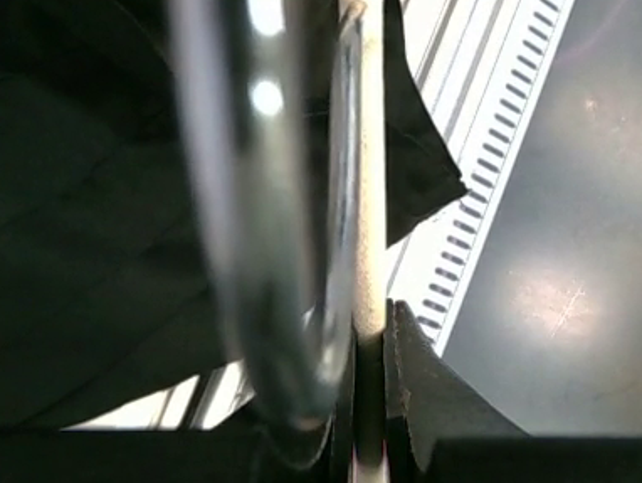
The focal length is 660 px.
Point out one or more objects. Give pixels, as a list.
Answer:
- metal hook (247, 150)

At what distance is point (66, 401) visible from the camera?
0.33m

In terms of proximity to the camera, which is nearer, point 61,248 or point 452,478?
point 452,478

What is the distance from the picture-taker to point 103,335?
313mm

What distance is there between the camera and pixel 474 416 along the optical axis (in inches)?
3.12

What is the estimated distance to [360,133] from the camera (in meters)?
0.11

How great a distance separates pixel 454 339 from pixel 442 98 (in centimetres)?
15.6

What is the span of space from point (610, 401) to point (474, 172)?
0.20 meters

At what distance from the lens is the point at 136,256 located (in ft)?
0.97

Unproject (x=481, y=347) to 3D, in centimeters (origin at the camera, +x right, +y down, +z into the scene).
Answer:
(10.8, 7.1, 43.2)

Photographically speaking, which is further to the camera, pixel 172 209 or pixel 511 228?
pixel 511 228

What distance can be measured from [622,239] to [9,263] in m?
0.40

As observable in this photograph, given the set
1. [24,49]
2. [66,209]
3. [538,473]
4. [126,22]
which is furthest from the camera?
[66,209]

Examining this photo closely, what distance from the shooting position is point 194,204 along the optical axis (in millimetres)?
296

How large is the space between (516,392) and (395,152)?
0.716 feet

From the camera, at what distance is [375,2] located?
3.94 inches

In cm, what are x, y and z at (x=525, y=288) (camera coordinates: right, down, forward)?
(14.1, 3.2, 44.1)

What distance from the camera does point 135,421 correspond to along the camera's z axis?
0.37m
